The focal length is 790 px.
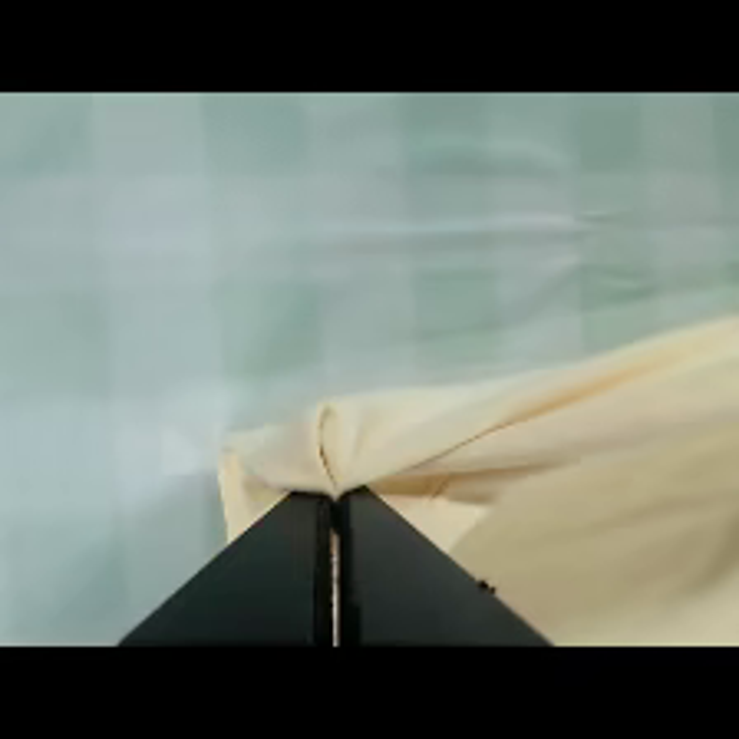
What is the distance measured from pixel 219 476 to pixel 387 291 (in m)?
0.098

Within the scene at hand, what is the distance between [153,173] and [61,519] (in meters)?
0.130

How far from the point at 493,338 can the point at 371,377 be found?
56 millimetres

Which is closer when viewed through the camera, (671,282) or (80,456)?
(80,456)

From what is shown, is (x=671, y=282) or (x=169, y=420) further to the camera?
(x=671, y=282)

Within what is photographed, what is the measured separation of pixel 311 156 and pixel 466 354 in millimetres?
101

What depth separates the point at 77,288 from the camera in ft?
0.921

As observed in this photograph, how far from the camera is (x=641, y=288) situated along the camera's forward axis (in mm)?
351

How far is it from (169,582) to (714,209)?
0.288m

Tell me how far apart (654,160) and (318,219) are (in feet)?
0.524

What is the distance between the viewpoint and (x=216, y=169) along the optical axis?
0.301 m

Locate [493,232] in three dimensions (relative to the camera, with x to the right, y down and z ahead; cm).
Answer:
(6.2, -6.3, 33.2)

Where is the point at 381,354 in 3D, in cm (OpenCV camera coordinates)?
(1.5, -1.1, 31.6)

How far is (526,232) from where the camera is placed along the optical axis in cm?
33.6

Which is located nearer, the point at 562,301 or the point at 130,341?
the point at 130,341

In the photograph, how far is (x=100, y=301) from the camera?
0.283m

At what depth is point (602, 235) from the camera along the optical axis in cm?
34.6

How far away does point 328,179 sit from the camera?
1.026 ft

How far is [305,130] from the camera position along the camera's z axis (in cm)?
31.1

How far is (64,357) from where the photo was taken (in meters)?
0.279

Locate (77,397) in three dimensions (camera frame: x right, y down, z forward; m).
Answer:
(-0.094, 0.005, 0.281)
